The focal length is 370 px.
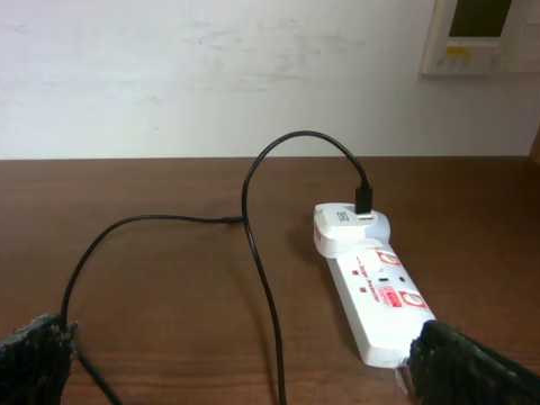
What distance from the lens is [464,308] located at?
0.34 metres

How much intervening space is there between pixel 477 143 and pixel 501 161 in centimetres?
5.0

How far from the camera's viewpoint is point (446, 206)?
51.1cm

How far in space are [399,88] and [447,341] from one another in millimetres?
582

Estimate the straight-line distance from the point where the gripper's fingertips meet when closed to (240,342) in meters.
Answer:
0.21

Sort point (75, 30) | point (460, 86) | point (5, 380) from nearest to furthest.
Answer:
point (5, 380)
point (75, 30)
point (460, 86)

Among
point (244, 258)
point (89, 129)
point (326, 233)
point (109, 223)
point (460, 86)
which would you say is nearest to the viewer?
point (326, 233)

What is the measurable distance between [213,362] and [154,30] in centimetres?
45.3

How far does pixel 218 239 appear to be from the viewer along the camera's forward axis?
41.6 cm

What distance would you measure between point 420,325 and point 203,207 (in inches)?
11.38

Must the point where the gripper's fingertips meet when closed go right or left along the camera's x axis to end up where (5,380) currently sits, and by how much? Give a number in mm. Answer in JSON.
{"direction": "left", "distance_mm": 45}

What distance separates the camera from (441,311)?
1.107ft

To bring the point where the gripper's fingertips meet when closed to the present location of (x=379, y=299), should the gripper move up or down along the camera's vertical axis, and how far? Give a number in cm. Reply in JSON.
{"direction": "down", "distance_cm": 4.5}

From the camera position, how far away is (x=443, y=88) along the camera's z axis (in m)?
0.61

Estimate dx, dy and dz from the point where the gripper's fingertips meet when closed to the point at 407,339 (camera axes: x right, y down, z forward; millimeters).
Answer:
(108, 67, 183)

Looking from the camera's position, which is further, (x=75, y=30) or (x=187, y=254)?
(x=75, y=30)

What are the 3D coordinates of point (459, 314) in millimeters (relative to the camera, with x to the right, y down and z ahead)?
(169, 100, 336)

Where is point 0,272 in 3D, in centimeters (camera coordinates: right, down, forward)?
(-27.0, 7.1, 34.6)

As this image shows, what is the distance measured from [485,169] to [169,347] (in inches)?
22.98

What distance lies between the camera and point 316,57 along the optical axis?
1.833ft

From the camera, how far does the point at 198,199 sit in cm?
49.1

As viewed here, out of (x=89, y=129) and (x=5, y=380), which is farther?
(x=89, y=129)

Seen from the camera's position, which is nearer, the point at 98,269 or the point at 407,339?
the point at 407,339

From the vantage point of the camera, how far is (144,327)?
0.30m

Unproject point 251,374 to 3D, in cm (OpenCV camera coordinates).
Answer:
(-1.4, 12.7, 27.0)

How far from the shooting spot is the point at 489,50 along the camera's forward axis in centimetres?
57.7

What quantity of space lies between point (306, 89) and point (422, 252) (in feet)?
1.01
